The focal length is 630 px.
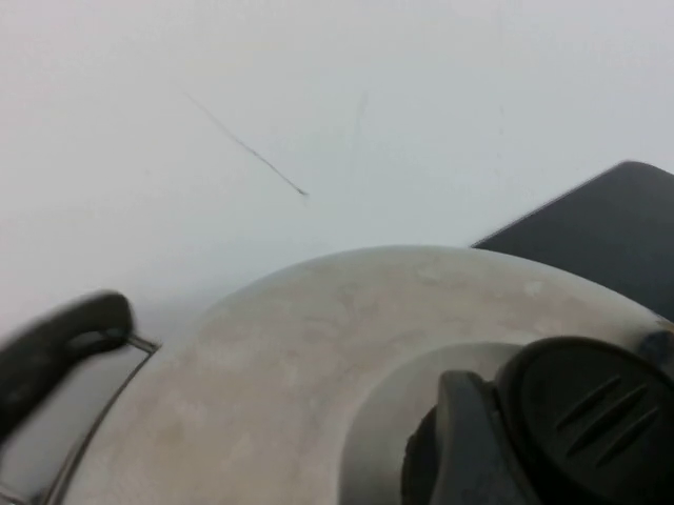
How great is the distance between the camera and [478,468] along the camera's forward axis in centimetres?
8.0

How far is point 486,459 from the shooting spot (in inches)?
3.23

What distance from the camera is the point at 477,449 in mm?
84

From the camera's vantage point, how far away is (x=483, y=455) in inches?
3.26

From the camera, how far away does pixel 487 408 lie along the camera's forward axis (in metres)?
0.096

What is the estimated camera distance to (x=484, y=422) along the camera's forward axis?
91mm

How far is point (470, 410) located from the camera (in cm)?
9.4
